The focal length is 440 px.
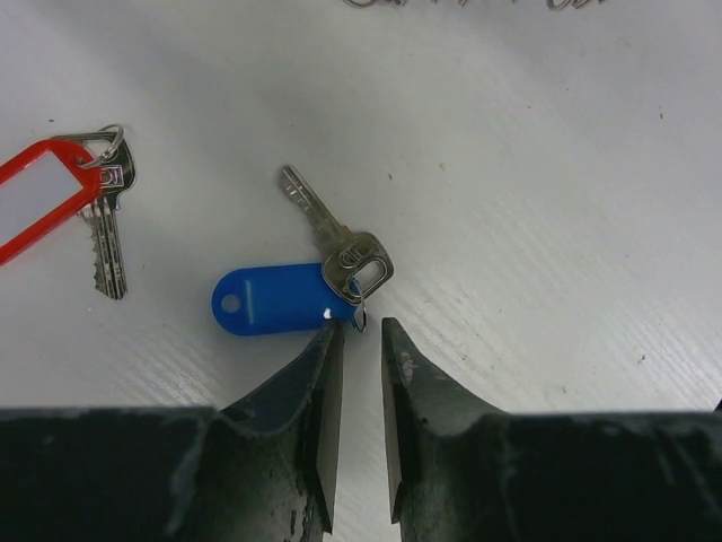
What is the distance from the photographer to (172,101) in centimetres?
14.2

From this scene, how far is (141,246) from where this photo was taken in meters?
0.14

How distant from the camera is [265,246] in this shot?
0.483 ft

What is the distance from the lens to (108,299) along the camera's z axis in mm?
135

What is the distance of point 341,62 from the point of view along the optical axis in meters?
0.16

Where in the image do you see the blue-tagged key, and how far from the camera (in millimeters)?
[339,237], 152 millimeters

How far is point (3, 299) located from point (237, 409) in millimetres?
100

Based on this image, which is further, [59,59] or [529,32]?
[529,32]

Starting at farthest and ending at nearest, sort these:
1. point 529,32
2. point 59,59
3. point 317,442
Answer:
point 529,32
point 59,59
point 317,442

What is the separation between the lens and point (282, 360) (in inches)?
5.77

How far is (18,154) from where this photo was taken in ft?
0.43

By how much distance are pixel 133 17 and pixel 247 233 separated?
78mm

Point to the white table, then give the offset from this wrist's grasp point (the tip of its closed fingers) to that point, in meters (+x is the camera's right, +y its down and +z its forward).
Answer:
[542,169], offset (0.071, -0.059, 0.025)

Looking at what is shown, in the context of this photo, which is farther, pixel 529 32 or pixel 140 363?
pixel 529 32

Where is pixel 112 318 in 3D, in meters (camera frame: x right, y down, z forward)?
(-0.079, 0.015, 0.135)

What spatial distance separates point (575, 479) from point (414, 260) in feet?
0.43

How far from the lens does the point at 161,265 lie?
139 millimetres

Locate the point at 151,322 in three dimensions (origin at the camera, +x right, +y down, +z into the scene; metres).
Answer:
(-0.068, 0.016, 0.138)

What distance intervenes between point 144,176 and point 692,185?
8.69 inches
